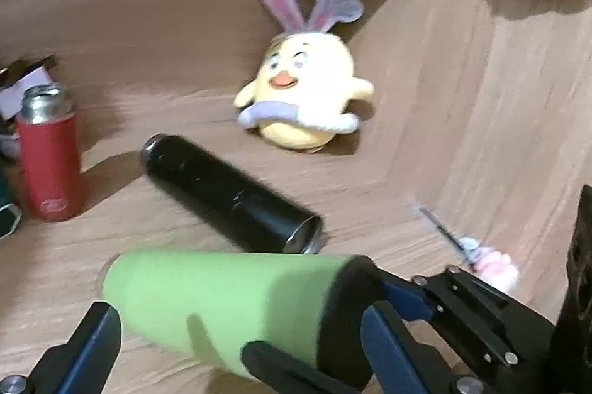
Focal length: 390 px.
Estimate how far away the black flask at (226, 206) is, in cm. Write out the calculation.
Actual size ~ 6.1 cm
Opposite edges: (213, 229), (246, 173)
Size in pixels = sqrt((246 - 213)**2 + (229 - 173)**2) = 65 px
Distance = focal length * actual size / size in pixels = 390 * 6.1 / 65 = 36.6 cm
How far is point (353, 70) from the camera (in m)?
0.561
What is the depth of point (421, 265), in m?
0.379
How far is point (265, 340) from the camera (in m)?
0.151
